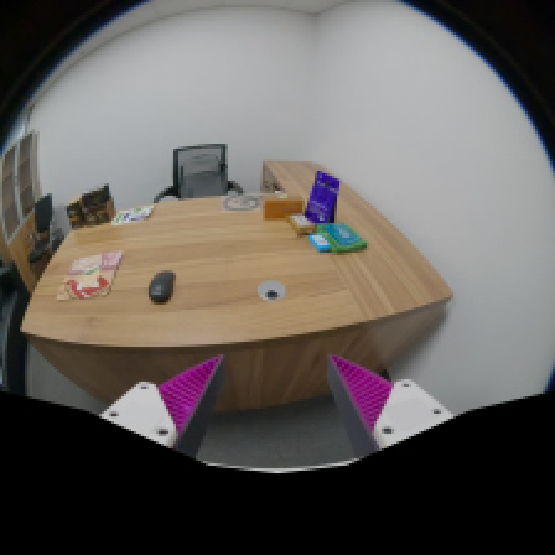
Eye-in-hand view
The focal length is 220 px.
The distance separating the black office chair located at column 199, row 172 and the dark mouse located at column 162, row 288 is roughly 119.3cm.
In this image, the depth of the small round grommet located at column 271, row 293 is roughly 53.5cm.
The distance between the lens and the dark mouse located at column 162, row 288 is 46.6cm.
The Euclidean distance from the small round grommet located at column 271, row 293 to the teal book located at column 338, row 239 measures 32.3cm.
